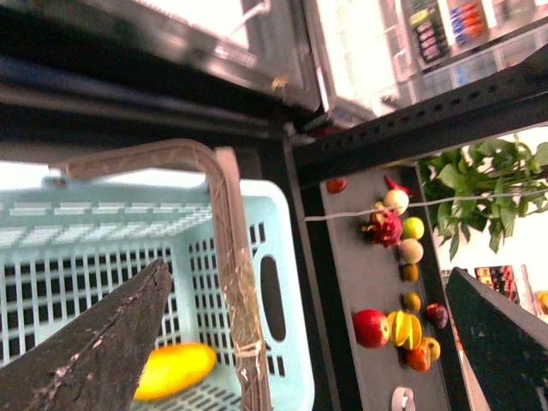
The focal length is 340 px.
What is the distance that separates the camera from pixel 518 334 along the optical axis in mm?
73

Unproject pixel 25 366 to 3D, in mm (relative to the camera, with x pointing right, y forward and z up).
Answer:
(-45, 62, -29)

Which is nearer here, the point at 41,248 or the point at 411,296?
the point at 41,248

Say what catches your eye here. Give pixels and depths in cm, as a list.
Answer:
- handle [230, 258]: 19.9 cm
- mango [174, 371]: 42.4 cm

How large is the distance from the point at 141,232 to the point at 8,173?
0.764ft

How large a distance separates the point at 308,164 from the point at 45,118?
1.495 feet

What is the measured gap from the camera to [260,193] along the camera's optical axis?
41.5cm

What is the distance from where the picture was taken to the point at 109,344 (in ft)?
0.228

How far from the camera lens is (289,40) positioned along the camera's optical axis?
621 mm

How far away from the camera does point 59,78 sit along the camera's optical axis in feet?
1.230

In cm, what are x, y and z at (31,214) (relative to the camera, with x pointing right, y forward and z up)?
(-19.4, 27.1, -0.4)

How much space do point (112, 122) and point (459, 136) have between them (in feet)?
1.690

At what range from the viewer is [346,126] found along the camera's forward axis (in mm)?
714

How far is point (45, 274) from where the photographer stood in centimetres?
39.5

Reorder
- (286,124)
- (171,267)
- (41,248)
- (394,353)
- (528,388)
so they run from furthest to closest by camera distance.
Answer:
1. (394,353)
2. (286,124)
3. (171,267)
4. (41,248)
5. (528,388)

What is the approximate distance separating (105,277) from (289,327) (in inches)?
9.70

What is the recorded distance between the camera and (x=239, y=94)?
1.685ft

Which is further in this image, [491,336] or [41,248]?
[41,248]
